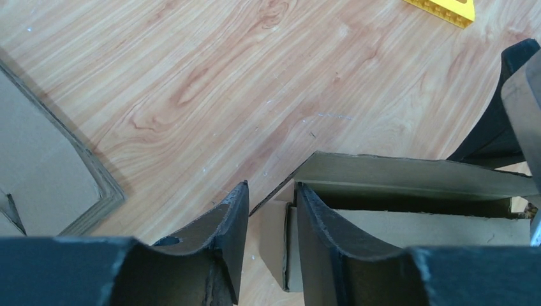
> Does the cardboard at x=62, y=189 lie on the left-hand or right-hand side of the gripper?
Left
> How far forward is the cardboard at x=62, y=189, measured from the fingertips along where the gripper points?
About 2.2 cm
